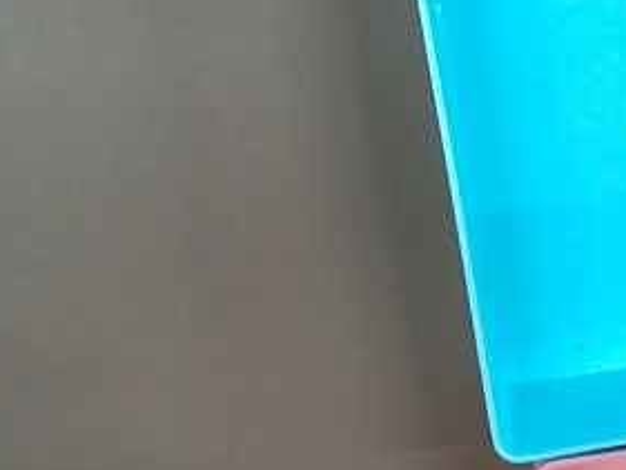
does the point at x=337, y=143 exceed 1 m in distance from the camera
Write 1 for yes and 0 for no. 0
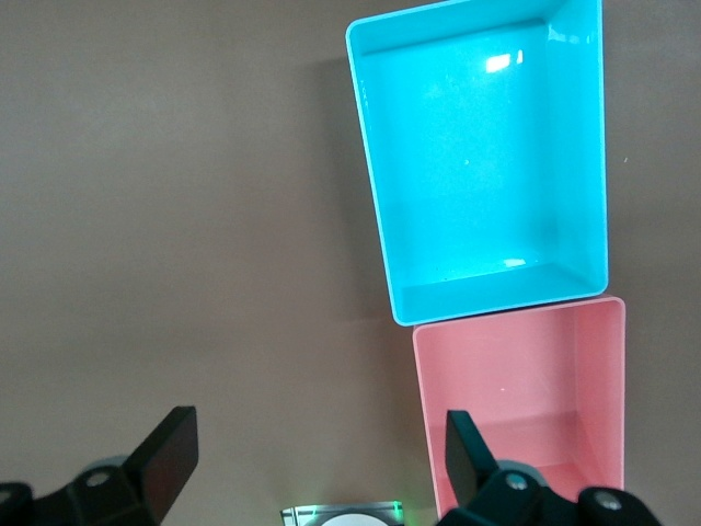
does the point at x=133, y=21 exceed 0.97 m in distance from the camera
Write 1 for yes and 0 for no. 0
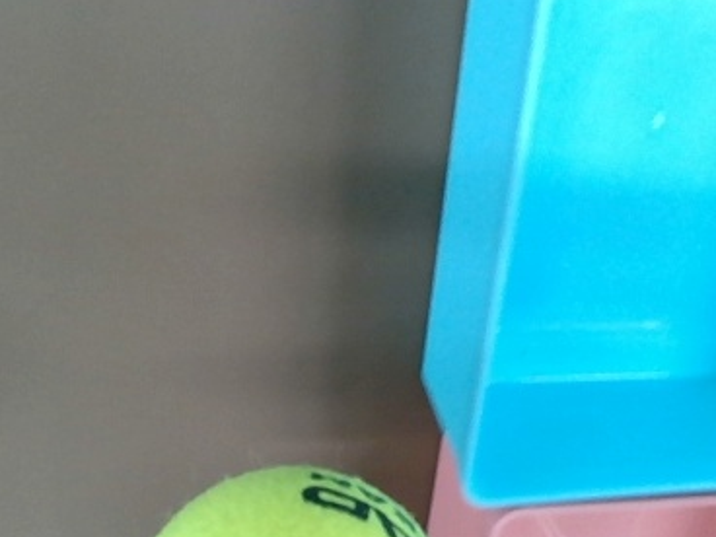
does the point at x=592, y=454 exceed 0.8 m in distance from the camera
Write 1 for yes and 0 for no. 0
